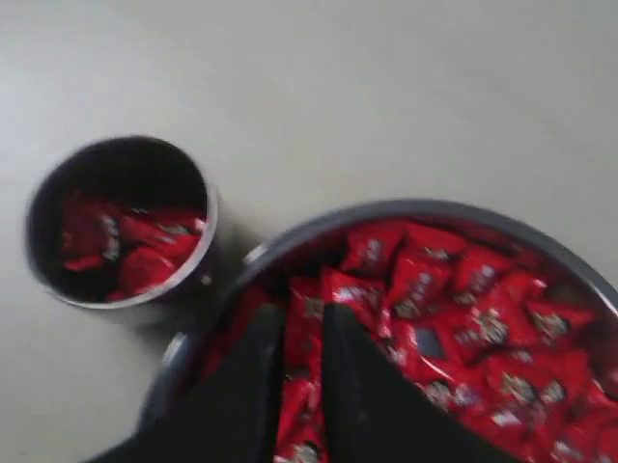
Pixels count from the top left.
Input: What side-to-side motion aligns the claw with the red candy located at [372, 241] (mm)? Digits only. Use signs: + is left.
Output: -32
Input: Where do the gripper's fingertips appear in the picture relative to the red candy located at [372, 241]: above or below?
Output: below
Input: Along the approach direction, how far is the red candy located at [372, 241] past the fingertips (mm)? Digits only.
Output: 102
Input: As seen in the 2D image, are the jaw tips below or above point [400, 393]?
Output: above
